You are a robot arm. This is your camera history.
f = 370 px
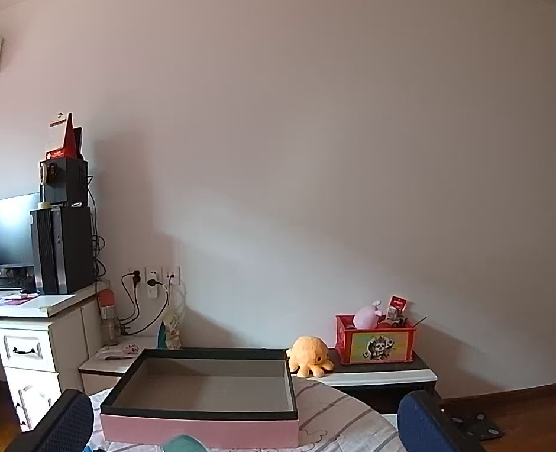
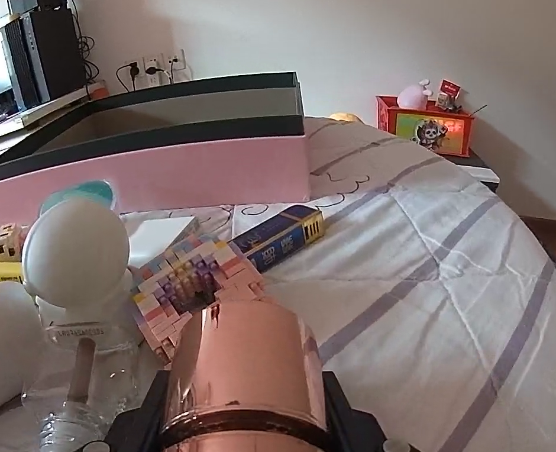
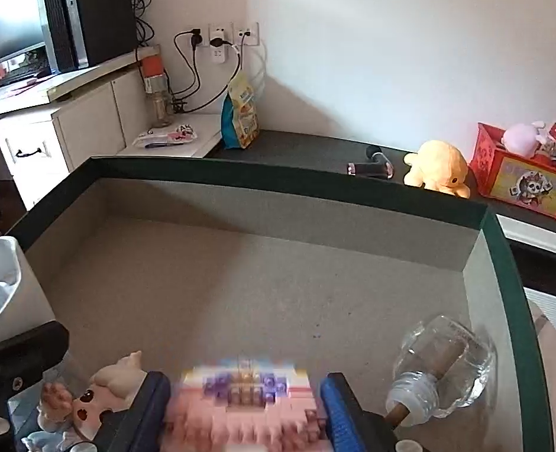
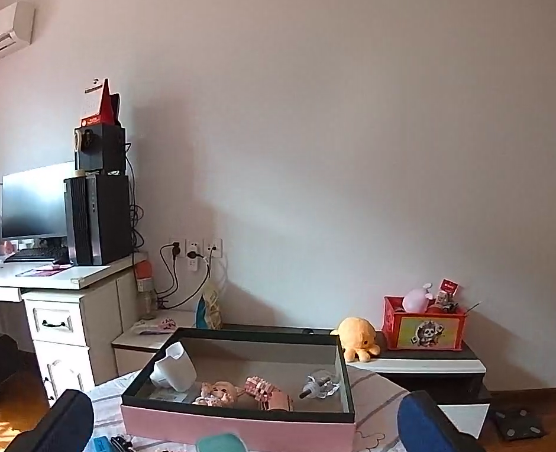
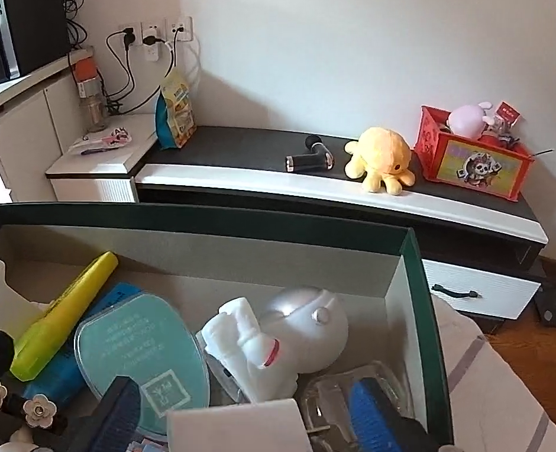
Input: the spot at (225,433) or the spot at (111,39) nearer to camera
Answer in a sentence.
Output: In this photo, of the spot at (225,433) and the spot at (111,39), the one closer to the camera is the spot at (225,433).
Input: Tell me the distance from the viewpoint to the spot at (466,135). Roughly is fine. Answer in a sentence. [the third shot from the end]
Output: Relative to the camera, the spot at (466,135) sits at a depth of 3 feet.
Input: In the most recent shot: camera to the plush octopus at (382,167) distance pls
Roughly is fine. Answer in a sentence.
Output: Seen from the camera, the plush octopus at (382,167) lies at a depth of 3 feet.
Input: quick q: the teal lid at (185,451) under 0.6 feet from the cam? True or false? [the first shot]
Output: False
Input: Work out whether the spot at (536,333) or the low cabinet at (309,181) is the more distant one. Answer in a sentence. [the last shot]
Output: Of the spot at (536,333) and the low cabinet at (309,181), the one with the larger depth is the spot at (536,333).
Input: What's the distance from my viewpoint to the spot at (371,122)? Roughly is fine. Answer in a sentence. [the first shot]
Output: The camera sees the spot at (371,122) at a depth of 5 feet.
